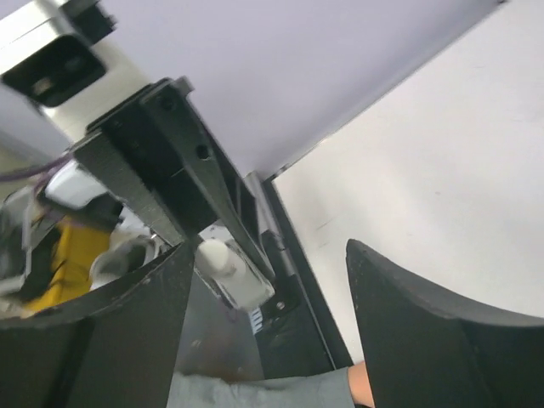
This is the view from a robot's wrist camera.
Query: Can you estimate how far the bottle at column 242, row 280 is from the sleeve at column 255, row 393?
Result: about 47 centimeters
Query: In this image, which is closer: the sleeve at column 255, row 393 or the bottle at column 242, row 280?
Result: the bottle
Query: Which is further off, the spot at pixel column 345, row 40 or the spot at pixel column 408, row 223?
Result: the spot at pixel column 345, row 40
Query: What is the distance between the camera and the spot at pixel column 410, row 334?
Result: about 8 centimeters
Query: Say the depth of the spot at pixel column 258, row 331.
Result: about 65 centimeters
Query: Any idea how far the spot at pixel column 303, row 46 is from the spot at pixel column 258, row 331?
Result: about 61 centimeters
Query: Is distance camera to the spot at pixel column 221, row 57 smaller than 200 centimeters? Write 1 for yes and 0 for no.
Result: 1
